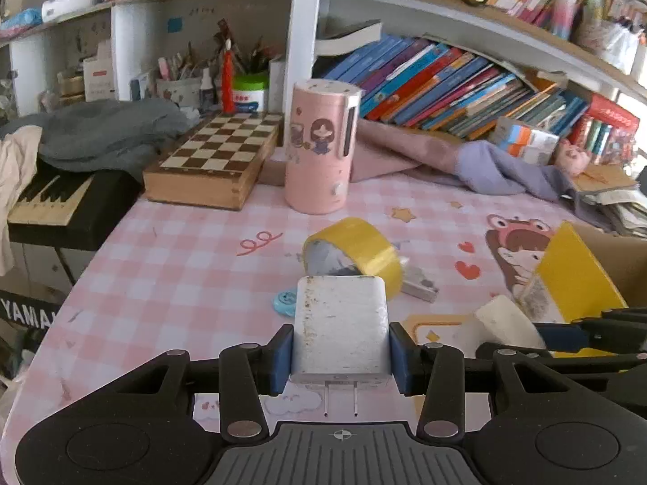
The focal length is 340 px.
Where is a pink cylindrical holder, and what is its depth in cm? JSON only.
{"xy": [324, 112], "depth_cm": 36.0}
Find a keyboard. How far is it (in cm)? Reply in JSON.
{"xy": [64, 210], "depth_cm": 36.2}
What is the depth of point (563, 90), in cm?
63.5
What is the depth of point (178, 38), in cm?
68.4
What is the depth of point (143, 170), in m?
0.395
